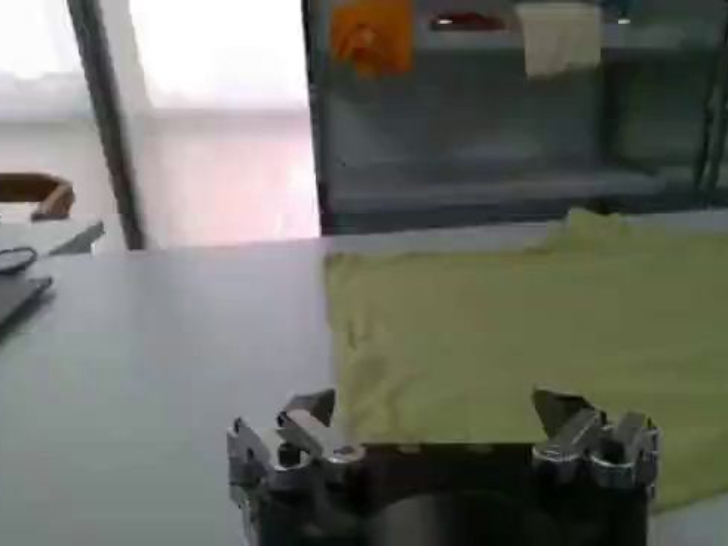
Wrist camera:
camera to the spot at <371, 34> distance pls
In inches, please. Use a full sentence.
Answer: The z-distance from the camera to the spot at <371, 34> is 42.6 inches.
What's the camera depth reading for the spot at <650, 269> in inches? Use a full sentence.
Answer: The camera's distance to the spot at <650, 269> comes out to 19.9 inches.
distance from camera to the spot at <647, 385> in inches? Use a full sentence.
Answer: The distance from the camera to the spot at <647, 385> is 12.5 inches.
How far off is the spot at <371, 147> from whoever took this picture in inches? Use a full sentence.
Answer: The camera's distance to the spot at <371, 147> comes out to 60.3 inches.
